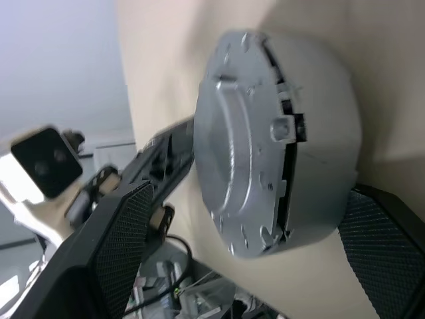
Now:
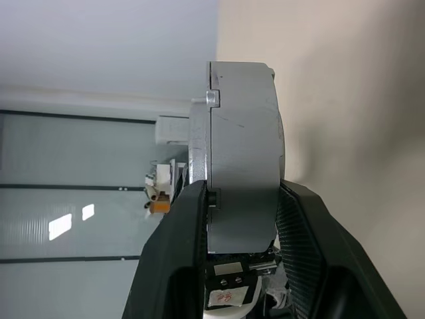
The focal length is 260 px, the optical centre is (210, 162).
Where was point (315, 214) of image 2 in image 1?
on the gripper
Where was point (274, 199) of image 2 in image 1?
on the gripper
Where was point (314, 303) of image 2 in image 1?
on the gripper
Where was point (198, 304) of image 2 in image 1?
on the gripper
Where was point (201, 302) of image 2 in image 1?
on the gripper
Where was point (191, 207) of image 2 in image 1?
on the gripper
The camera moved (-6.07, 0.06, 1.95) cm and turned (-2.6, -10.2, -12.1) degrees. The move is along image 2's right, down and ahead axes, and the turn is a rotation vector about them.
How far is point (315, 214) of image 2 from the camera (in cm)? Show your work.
In image 1: it moves with the camera, so can't triangulate
Depth: about 7.0 cm
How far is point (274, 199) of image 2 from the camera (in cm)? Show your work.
In image 1: it moves with the camera, so can't triangulate
Depth: about 9.1 cm
